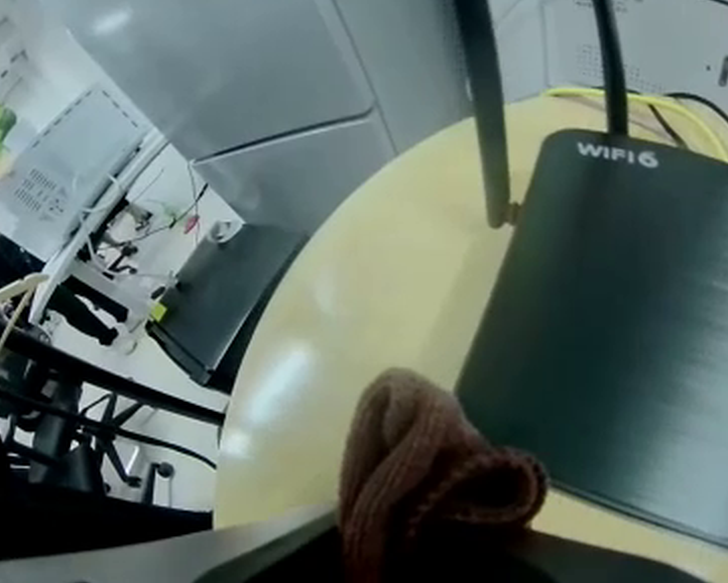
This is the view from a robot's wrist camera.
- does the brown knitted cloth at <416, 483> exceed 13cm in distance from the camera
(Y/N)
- N
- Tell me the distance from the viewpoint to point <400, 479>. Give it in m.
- Approximately 0.070m
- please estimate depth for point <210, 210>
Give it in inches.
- Approximately 85.1in
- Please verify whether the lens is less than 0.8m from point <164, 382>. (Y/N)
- N
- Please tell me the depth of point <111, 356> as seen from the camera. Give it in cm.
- Approximately 178.6cm
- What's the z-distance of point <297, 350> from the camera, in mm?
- Approximately 189mm
